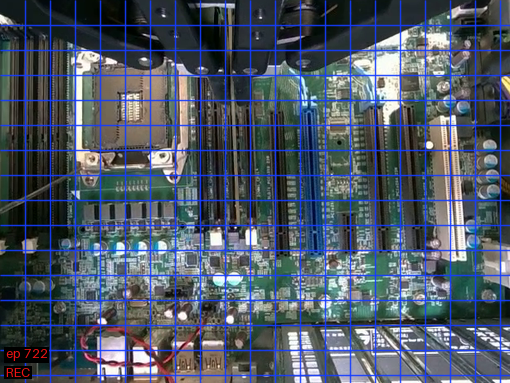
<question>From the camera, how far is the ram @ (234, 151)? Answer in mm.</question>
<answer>approximately 205 mm</answer>
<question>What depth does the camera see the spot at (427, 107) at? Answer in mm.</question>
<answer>approximately 208 mm</answer>
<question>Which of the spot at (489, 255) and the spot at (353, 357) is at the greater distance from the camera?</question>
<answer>the spot at (489, 255)</answer>
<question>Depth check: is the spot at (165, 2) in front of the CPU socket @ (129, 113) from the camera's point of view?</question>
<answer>yes</answer>
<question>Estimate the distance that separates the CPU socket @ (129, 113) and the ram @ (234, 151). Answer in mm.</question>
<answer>approximately 77 mm</answer>
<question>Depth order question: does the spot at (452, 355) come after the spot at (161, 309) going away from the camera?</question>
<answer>no</answer>
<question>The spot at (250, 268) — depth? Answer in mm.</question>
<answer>approximately 210 mm</answer>
